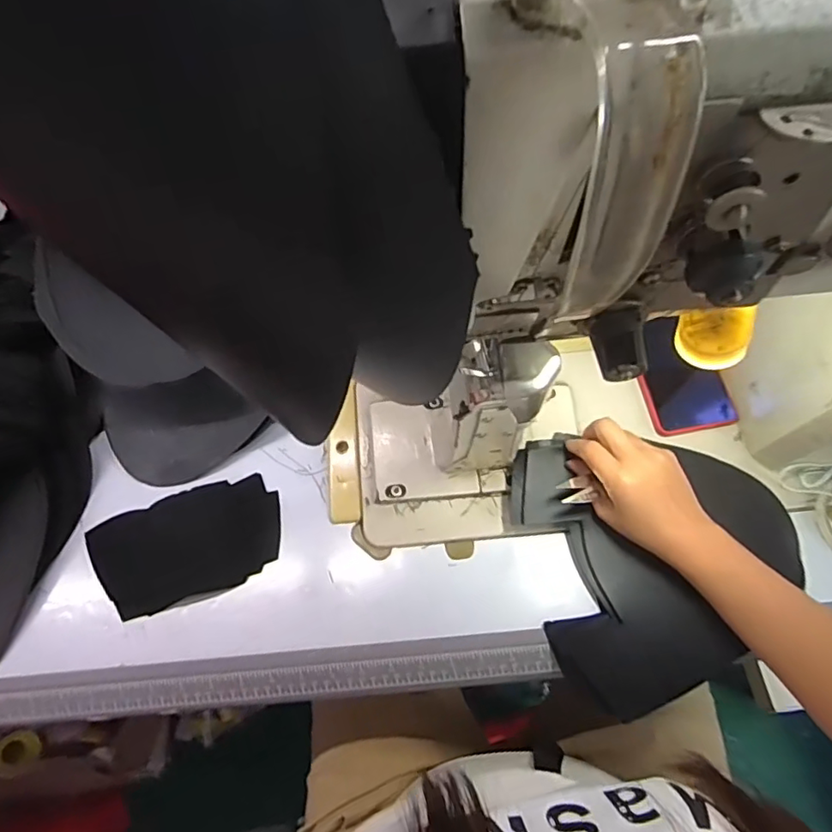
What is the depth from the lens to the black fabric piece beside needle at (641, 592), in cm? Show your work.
Opposite edges: (511, 524), (793, 524)
True size parallel to the image plane ~ 24.7 cm
Size in the image = 793 - 511 = 282 px
Focal length ~ 570 px
Depth = focal length * true size / size in the image = 570 * 24.7 / 282 = 49.9 cm
